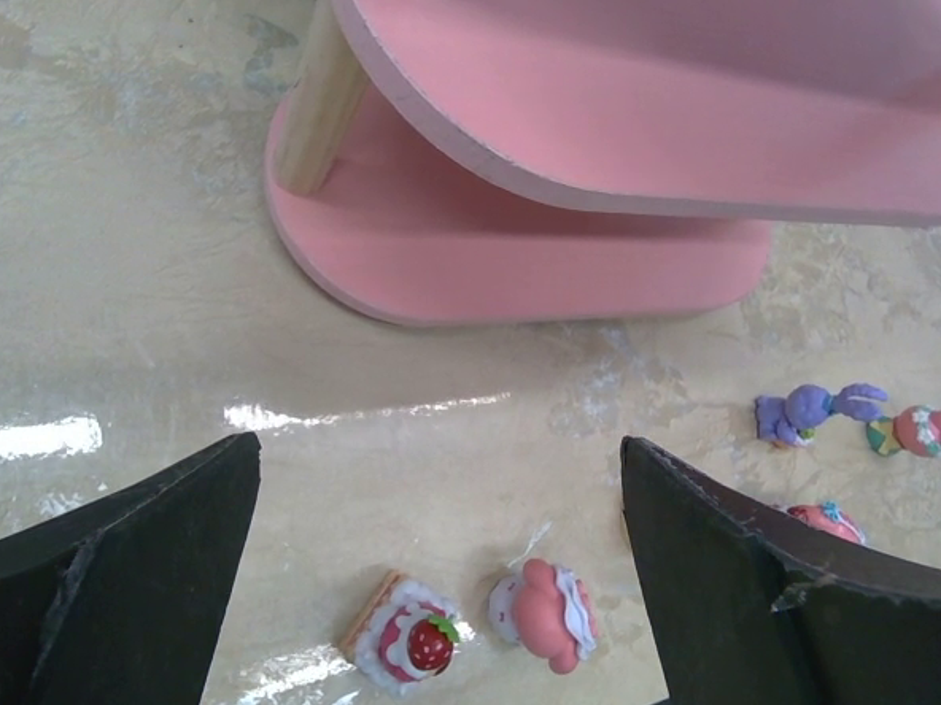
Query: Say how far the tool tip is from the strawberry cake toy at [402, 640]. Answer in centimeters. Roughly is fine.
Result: About 18 cm
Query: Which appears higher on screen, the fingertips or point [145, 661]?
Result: The fingertips
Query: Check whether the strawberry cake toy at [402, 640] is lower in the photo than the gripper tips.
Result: Yes
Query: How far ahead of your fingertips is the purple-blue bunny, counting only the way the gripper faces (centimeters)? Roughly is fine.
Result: About 18 cm
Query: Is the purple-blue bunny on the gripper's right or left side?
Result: Right
